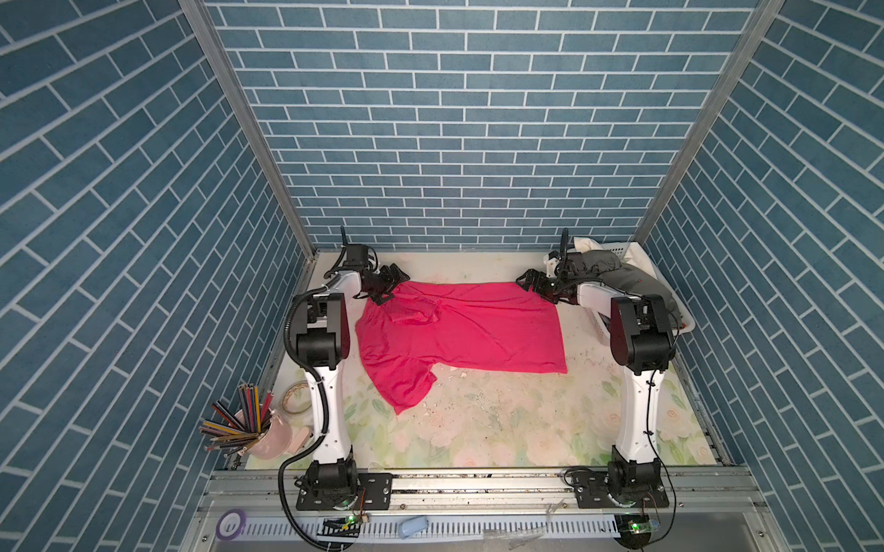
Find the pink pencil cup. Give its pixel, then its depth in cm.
(274, 443), 79.2 cm
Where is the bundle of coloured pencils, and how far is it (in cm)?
(254, 417), 76.1 cm
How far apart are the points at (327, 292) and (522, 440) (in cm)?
57.7
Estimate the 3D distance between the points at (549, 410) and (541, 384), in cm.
6.9
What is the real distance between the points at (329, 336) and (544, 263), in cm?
67.7
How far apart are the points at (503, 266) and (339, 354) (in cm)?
72.5
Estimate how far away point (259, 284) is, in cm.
96.6
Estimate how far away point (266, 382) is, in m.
0.975
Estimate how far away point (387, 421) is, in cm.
85.4
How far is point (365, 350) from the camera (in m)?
0.971
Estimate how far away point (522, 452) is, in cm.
81.3
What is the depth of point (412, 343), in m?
0.982
